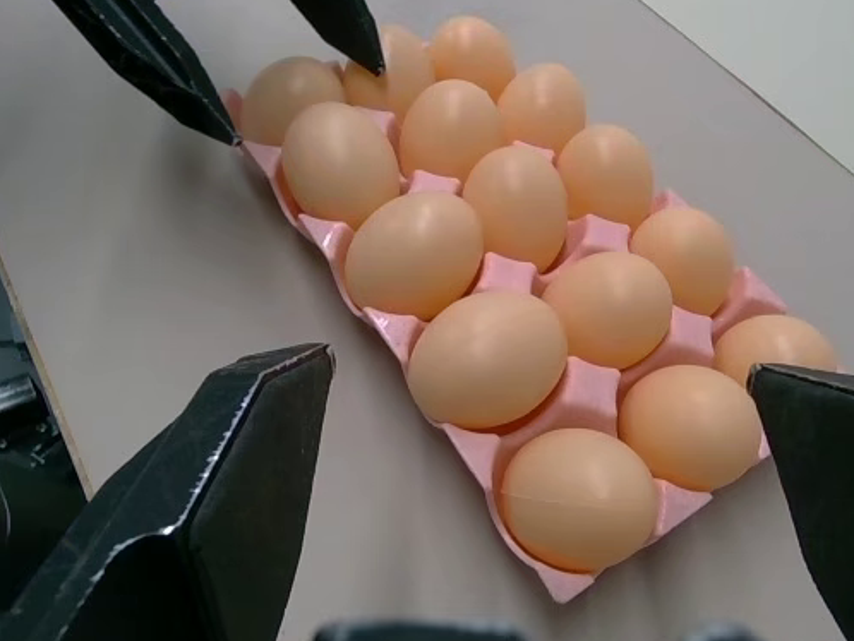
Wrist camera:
I need the width of the egg seen at x=578, y=504. (in mm)
Answer: 40 mm
i need the depth for the egg seen at x=578, y=504
(in mm)
Answer: 176 mm
